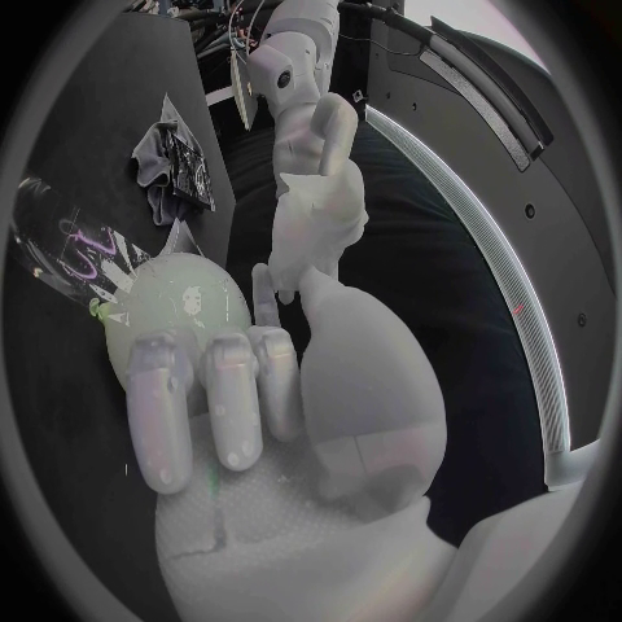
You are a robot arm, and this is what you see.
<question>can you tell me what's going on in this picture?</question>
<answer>a pale robot hand is in the foreground by a light green balloon, with another robot arm reaching in from the top and some crumpled and shiny wrapper-like things on a dark surface to the left.</answer>
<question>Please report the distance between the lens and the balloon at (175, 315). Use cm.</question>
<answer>12.1 centimetres</answer>
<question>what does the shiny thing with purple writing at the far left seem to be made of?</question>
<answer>it looks like it's made of clear plastic.</answer>
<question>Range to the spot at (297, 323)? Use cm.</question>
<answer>73.0 centimetres</answer>
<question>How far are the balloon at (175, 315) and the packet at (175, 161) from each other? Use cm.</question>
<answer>27.6 centimetres</answer>
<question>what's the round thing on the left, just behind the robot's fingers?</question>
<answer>a pale green balloon</answer>
